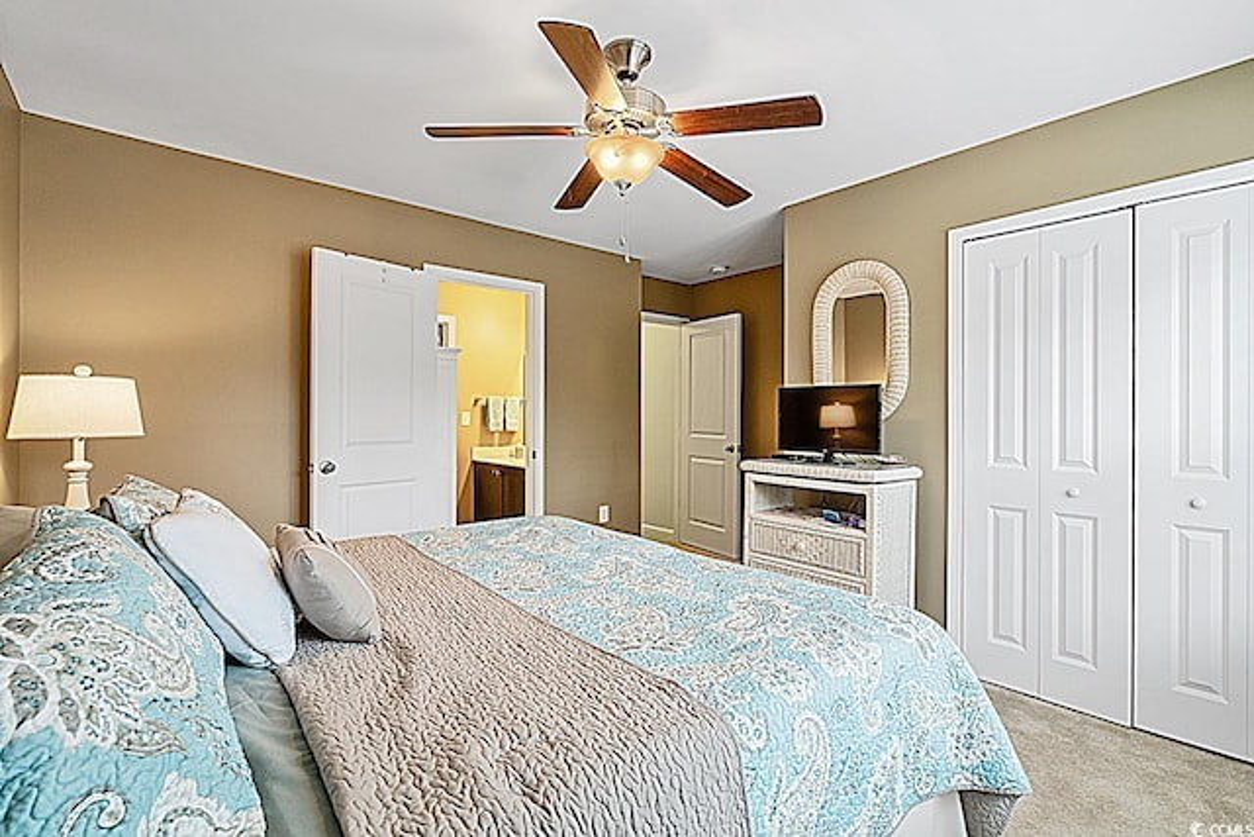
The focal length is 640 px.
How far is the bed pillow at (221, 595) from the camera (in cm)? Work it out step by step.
Opposite edges: (177, 508), (291, 658)
Actual size: about 36.1 cm
Size in pixels = sqrt((291 - 177)^2 + (658 - 508)^2) = 188 px
Depth = focal length * actual size / size in pixels = 640 * 36.1 / 188 = 122.9 cm
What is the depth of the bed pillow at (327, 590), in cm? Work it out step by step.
Opposite edges: (280, 524), (374, 641)
Actual size: about 31.6 cm
Size in pixels = sqrt((374 - 280)^2 + (641 - 524)^2) = 150 px
Depth = focal length * actual size / size in pixels = 640 * 31.6 / 150 = 134.8 cm
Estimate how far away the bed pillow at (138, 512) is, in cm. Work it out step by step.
Opposite edges: (122, 479), (172, 511)
Actual size: about 12.4 cm
Size in pixels = sqrt((172 - 122)^2 + (511 - 479)^2) = 59 px
Depth = focal length * actual size / size in pixels = 640 * 12.4 / 59 = 134.5 cm
